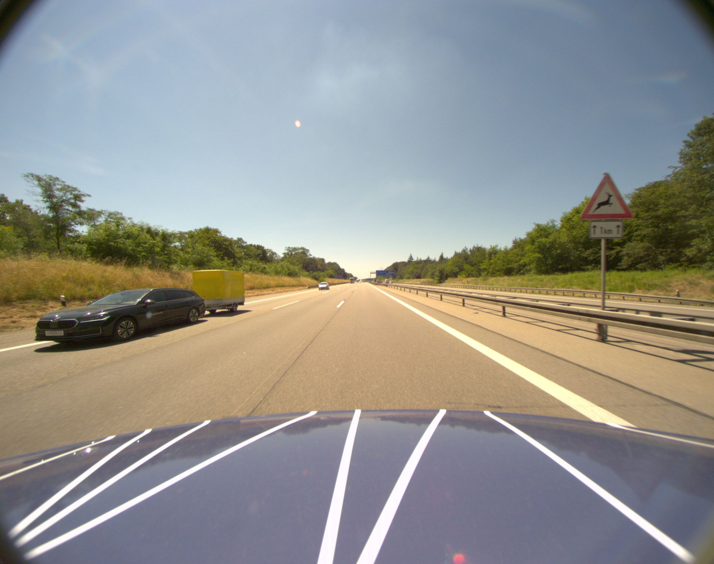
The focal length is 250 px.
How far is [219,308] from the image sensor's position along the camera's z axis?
12634 mm

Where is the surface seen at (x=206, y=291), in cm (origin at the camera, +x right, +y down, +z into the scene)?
(-758, 33, 1251)

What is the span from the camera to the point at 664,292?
22.0m

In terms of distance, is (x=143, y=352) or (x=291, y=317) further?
(x=291, y=317)

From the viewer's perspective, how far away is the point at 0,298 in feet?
34.5

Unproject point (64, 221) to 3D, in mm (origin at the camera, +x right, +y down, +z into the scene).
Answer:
(-25029, -5420, 21331)

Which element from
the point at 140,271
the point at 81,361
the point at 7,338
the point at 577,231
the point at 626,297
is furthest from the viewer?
the point at 577,231

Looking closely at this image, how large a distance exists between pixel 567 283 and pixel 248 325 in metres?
39.4

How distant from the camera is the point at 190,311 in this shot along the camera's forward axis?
32.5 feet

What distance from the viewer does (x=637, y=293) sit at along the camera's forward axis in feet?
77.1

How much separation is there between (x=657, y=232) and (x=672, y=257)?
144 inches

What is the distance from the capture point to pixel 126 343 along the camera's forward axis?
7.12 m

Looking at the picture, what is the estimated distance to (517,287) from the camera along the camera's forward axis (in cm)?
3808

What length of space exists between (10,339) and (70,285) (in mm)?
5912

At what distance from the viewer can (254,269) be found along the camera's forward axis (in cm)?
4835

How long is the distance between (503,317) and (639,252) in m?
42.7

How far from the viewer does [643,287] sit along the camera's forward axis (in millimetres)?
23788

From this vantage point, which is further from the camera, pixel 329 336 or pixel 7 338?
pixel 7 338

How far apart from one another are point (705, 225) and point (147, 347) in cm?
4551

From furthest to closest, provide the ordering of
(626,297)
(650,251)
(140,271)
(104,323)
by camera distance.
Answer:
(650,251), (626,297), (140,271), (104,323)

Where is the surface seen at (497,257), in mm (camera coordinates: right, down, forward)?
(43011, -8401, 77487)

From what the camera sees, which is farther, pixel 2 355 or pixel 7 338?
pixel 7 338

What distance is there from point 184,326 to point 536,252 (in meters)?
57.7
